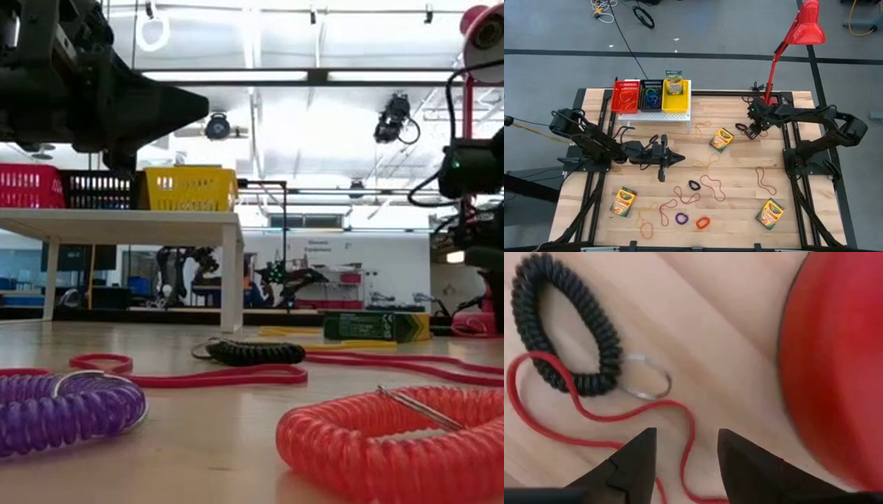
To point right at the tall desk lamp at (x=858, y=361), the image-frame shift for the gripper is up.
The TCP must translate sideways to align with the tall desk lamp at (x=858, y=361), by 2 inches to the right.
